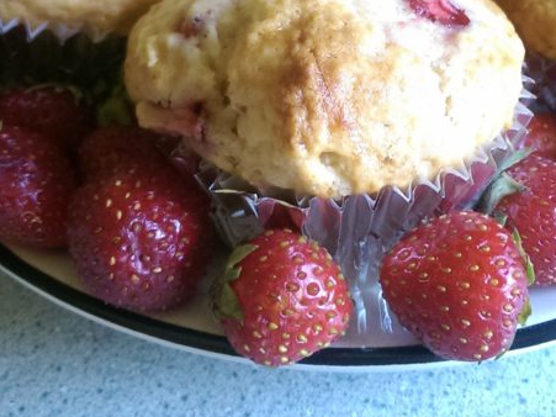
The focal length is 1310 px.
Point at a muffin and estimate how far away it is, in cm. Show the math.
Pixel: (327, 63)
Edges: (130, 52), (519, 78)
Apparent size = sqrt((519 - 130)^2 + (78 - 52)^2) = 390 px
Real size ≈ 7.6 cm
Distance = focal length * real size / apparent size = 1310 * 7.6 / 390 = 25.5 cm
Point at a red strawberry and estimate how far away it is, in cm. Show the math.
Pixel: (457, 285)
Edges: (413, 230), (507, 348)
Apparent size = sqrt((507 - 413)^2 + (348 - 230)^2) = 151 px
Real size ≈ 2.7 cm
Distance = focal length * real size / apparent size = 1310 * 2.7 / 151 = 23.4 cm
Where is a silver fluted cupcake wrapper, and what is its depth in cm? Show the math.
Pixel: (361, 216)
Edges: (228, 244), (515, 146)
Apparent size = sqrt((515 - 228)^2 + (244 - 146)^2) = 303 px
Real size ≈ 5.9 cm
Distance = focal length * real size / apparent size = 1310 * 5.9 / 303 = 25.5 cm
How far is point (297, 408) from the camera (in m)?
0.26
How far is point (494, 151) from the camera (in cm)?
26.1
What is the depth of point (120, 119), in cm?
28.2
